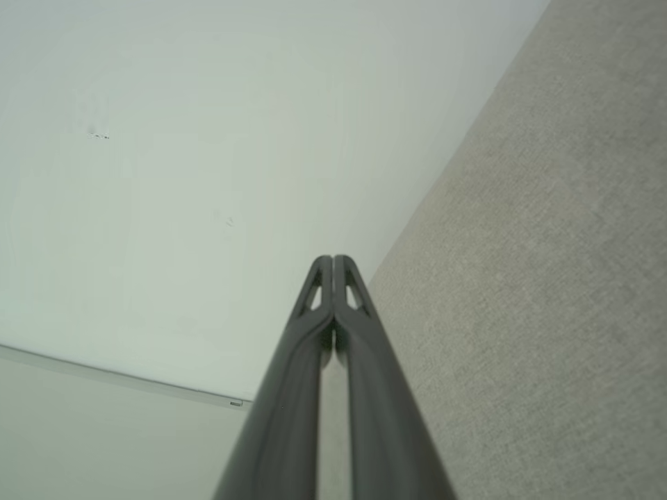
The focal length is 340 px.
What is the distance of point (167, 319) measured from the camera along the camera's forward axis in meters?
0.863

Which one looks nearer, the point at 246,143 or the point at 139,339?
the point at 246,143

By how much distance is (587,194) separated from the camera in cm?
19.0

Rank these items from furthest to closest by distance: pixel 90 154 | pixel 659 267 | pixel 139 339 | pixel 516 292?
pixel 139 339, pixel 90 154, pixel 516 292, pixel 659 267

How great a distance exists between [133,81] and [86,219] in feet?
1.088

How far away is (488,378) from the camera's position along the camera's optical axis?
216 mm

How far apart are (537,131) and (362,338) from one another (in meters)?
0.255

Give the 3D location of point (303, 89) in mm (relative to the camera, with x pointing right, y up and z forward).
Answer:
(-47, 255, 524)

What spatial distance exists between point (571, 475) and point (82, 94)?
0.755m

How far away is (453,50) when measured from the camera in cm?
48.0

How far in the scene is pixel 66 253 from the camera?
2.459 feet

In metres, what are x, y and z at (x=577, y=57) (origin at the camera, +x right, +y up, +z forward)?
(0.176, 0.140, 0.236)

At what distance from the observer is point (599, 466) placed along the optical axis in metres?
0.145

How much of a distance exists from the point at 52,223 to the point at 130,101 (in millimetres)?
361

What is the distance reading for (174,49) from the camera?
49.9 cm

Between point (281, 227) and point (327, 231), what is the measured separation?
9.4 cm

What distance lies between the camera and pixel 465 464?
0.212 m

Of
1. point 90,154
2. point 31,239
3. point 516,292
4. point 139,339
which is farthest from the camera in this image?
point 139,339

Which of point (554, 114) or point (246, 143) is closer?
point (554, 114)

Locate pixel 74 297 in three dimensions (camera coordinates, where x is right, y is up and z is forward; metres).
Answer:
(-0.658, -0.121, 0.833)

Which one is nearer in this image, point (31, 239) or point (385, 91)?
point (385, 91)

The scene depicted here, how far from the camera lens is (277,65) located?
506mm

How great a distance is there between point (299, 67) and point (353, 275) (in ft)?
1.655
